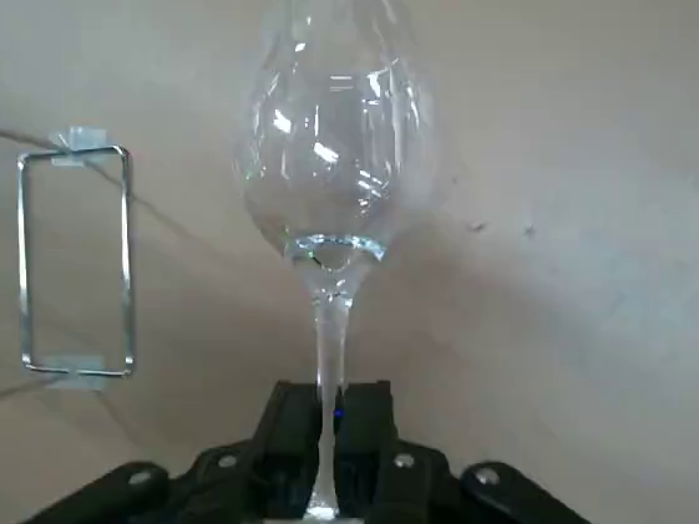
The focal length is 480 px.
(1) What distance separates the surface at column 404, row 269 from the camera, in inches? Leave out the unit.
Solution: 13.5
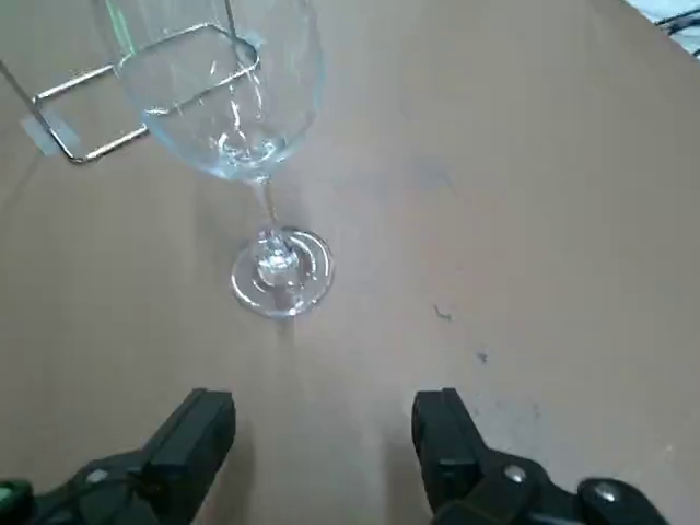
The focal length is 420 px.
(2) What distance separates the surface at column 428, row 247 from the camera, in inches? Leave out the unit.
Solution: 11.4
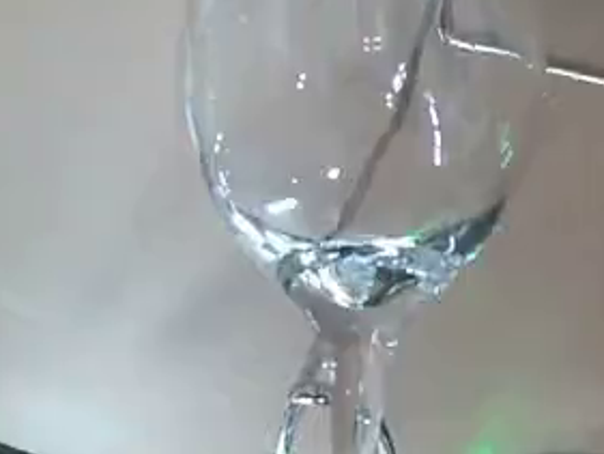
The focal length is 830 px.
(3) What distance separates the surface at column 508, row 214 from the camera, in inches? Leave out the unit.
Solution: 20.8
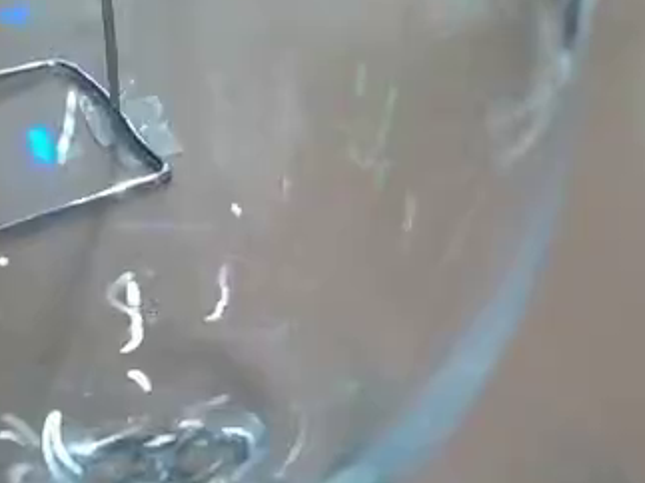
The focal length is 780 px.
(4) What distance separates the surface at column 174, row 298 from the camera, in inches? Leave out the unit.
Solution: 10.6
